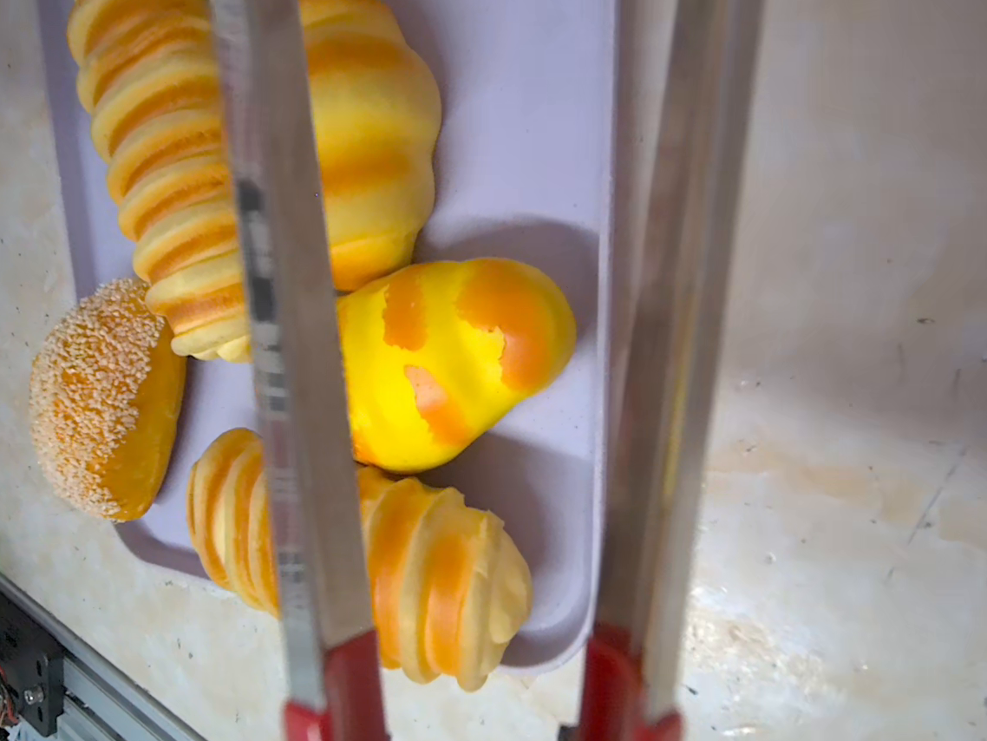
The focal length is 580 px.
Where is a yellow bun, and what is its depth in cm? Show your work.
Location: (108, 374)
Edges: (84, 511), (125, 278)
Apparent size = √((125 - 84)² + (511 - 278)²) = 237 px
Physical size ≈ 9.9 cm
Distance = focal length × physical size / apparent size = 580 × 9.9 / 237 = 24.2 cm
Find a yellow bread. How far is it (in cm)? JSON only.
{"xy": [455, 334], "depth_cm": 16.1}
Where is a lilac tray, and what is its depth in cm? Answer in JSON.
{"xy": [501, 5], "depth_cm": 17.6}
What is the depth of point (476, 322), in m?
0.159
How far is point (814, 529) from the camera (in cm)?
16.1
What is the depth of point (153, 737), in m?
0.349
